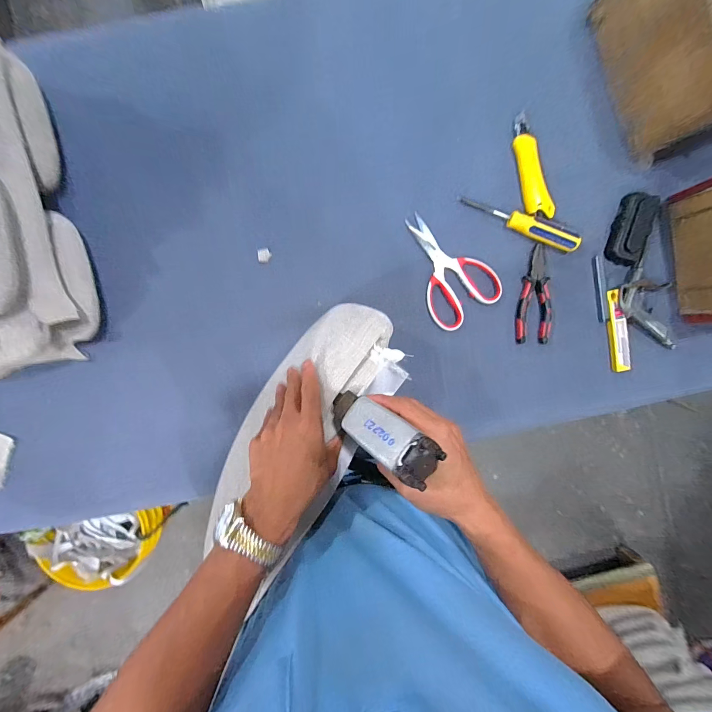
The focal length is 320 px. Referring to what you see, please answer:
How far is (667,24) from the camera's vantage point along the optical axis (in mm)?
407

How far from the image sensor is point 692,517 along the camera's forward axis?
1394mm

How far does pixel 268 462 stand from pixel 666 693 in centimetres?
152.8

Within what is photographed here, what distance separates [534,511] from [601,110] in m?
1.419

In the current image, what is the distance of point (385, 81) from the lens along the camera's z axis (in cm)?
48.5

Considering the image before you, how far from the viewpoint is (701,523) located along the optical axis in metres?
1.390

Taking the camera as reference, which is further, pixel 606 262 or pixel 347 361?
pixel 606 262

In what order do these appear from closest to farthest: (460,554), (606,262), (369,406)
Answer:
(369,406) → (460,554) → (606,262)

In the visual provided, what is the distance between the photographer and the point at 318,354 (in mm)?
411

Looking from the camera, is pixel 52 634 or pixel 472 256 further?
pixel 52 634

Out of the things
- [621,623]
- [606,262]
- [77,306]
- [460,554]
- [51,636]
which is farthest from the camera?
[51,636]

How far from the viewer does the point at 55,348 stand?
457 mm

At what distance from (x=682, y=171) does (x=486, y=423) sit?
519 millimetres

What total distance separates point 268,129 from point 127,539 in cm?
113.7

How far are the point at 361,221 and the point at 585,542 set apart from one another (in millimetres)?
1651

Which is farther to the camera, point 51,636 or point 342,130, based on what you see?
point 51,636

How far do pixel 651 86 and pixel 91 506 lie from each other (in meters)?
1.090

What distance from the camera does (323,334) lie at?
440 millimetres

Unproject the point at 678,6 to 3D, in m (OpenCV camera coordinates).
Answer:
(0.388, -0.421, 0.390)

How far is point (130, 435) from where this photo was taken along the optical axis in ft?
1.830

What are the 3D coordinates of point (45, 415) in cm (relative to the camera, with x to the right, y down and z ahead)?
(-51.3, 9.9, 53.7)

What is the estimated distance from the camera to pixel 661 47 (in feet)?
1.375

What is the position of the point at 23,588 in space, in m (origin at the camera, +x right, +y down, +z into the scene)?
(-1.383, 0.966, 1.350)
